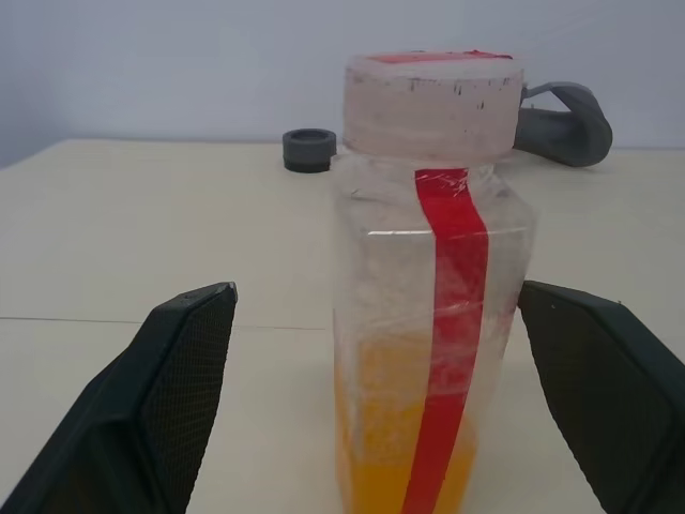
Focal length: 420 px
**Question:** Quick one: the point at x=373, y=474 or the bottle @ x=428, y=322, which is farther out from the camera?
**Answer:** The point at x=373, y=474.

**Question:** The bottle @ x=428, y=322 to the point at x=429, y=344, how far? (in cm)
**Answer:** Roughly 0.6 cm.

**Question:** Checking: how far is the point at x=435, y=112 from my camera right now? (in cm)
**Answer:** Roughly 7.8 cm.

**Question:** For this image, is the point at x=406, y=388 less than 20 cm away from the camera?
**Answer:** Yes.

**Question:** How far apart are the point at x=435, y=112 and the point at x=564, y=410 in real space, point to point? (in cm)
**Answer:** Roughly 6.2 cm.

